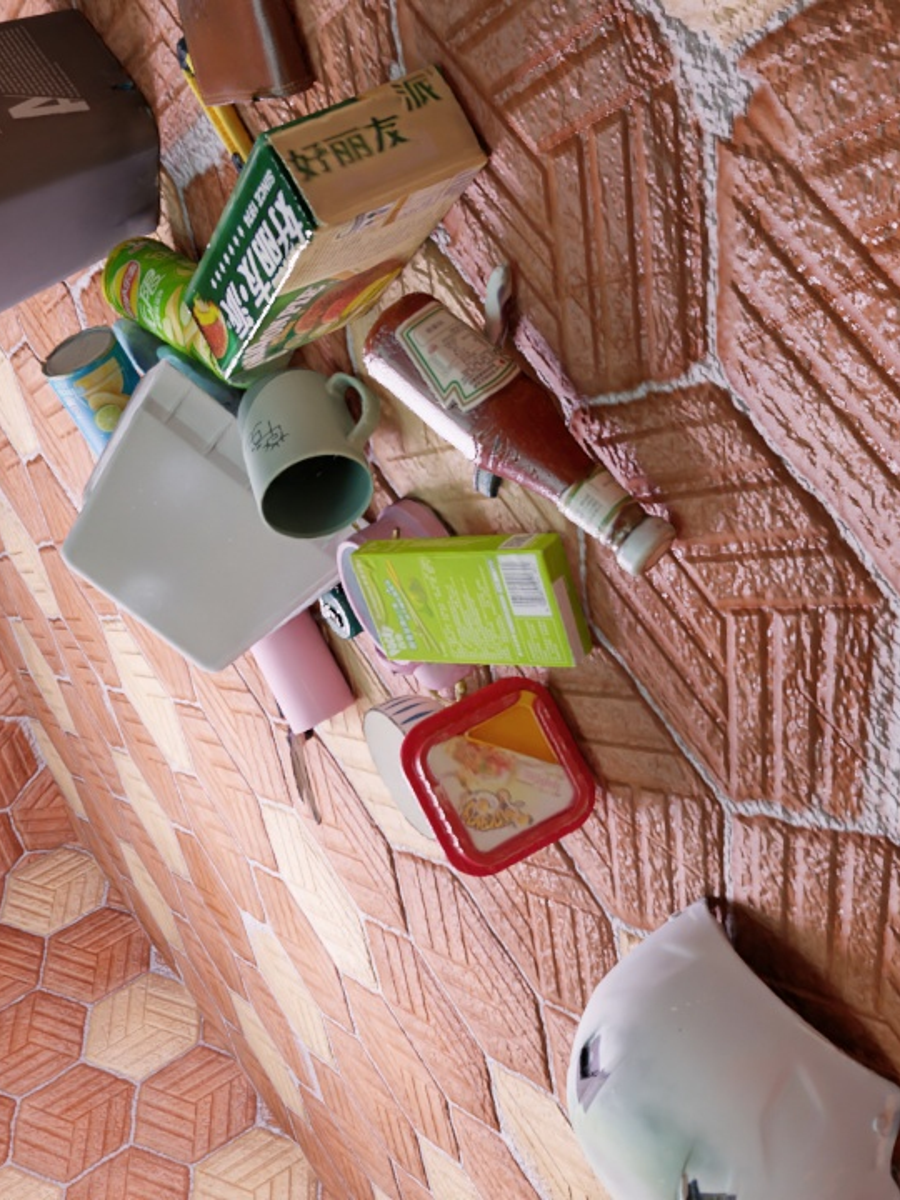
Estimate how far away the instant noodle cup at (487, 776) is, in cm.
108.2
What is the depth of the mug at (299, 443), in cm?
108.9
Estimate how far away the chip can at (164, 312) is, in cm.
120.2
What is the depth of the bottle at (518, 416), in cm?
84.9
